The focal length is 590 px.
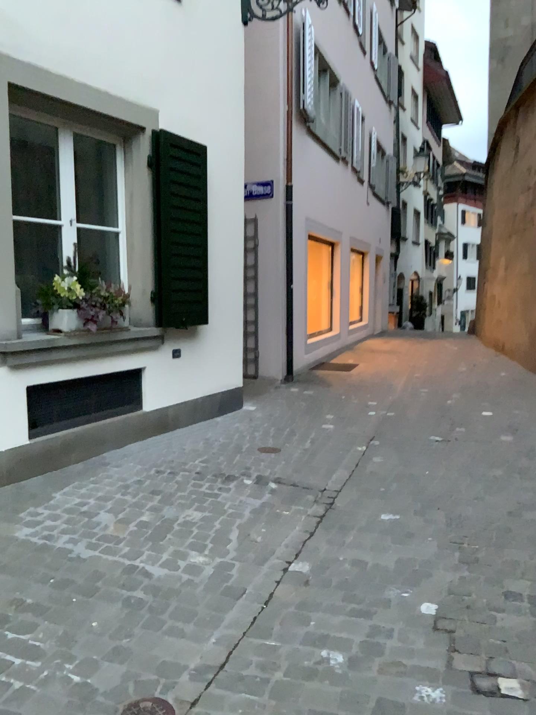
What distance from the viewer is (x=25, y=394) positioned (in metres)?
3.72

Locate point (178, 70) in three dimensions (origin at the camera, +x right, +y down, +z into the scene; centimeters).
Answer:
(-71, -224, 476)

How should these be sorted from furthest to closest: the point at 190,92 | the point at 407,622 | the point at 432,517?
the point at 190,92 > the point at 432,517 > the point at 407,622

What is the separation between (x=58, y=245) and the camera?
4.00 m

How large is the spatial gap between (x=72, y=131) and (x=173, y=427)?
7.64 feet

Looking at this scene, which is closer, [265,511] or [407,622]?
[407,622]

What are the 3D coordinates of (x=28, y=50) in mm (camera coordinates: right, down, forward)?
(-1429, -1790, 3549)

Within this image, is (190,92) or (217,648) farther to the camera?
(190,92)

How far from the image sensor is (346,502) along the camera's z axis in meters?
3.44

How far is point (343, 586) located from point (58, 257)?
2.80 metres

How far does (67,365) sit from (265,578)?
2.11 m

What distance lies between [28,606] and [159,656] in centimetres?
61

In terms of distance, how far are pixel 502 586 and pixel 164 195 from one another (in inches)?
141

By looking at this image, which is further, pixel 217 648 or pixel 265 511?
pixel 265 511

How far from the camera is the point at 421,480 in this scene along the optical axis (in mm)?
3736

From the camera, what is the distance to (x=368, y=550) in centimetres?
285

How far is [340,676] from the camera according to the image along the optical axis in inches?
77.5

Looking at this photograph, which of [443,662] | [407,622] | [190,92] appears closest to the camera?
[443,662]

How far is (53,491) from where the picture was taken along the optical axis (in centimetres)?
343

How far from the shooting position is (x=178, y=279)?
4848mm

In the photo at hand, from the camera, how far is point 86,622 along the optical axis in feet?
7.32

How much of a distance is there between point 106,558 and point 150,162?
304 centimetres

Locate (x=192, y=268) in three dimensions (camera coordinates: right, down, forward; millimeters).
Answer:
(-624, -685, 4992)
